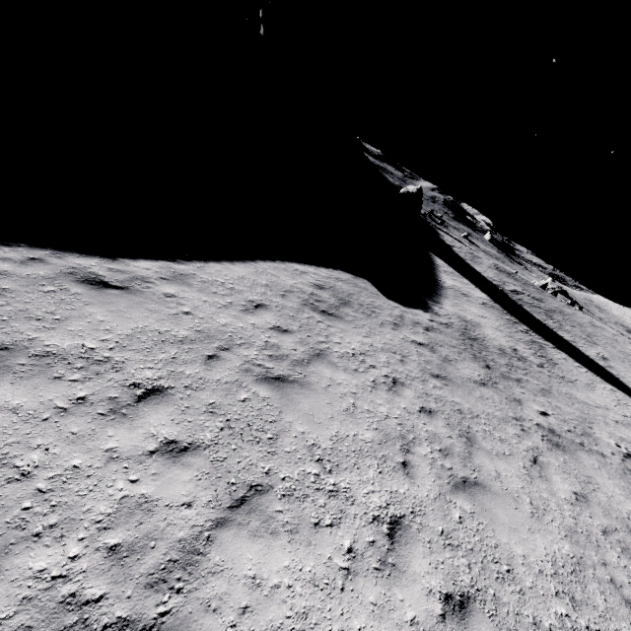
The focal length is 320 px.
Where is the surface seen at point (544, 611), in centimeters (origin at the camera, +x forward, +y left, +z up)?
(449, -326, -422)

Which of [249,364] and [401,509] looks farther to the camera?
[249,364]

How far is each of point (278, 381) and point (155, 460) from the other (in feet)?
8.68

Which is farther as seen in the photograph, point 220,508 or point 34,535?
point 220,508

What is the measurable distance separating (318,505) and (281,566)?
0.96 meters

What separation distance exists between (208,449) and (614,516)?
9.60 m

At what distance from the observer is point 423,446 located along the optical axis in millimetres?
6527

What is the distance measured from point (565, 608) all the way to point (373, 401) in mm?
4173

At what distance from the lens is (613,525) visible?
7125 millimetres

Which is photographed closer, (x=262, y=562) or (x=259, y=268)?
(x=262, y=562)

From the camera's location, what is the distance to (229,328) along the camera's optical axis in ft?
23.2

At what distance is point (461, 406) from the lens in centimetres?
887

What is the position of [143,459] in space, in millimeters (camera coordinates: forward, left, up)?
(4012, 2188, -1837)

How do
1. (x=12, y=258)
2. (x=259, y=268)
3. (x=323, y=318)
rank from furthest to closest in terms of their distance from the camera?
(x=259, y=268)
(x=323, y=318)
(x=12, y=258)

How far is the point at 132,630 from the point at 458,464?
5.92 meters

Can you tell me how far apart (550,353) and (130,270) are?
2377 cm

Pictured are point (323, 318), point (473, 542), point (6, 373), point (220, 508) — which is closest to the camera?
point (220, 508)

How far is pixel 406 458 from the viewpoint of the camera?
595cm

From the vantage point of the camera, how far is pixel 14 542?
9.66 feet

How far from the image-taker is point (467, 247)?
133 feet

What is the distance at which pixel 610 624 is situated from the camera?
15.7 feet

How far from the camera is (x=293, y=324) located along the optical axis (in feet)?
27.9

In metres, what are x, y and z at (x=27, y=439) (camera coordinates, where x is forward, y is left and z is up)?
(3.69, 3.37, -1.45)
